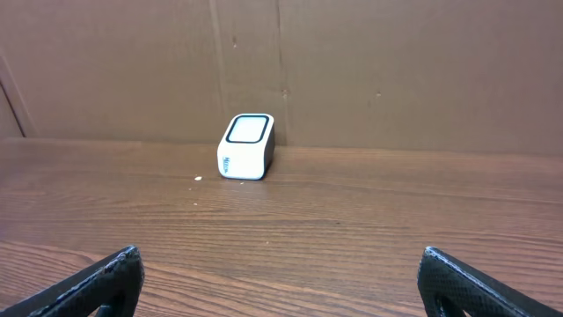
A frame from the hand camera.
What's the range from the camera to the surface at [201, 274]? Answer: 0.335 meters
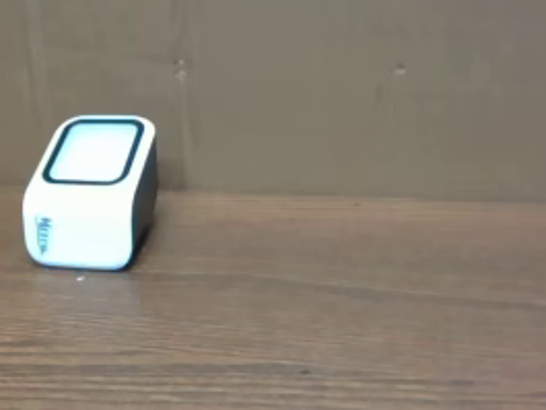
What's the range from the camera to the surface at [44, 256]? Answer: 0.516 meters
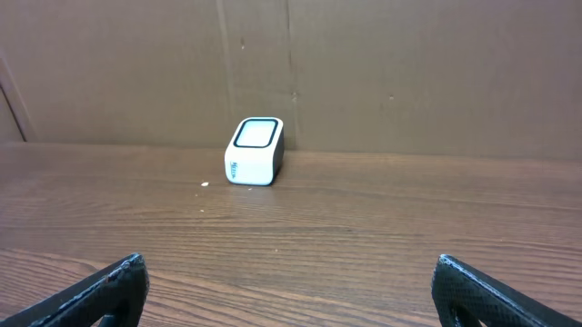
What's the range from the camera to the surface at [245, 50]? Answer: 0.612 meters
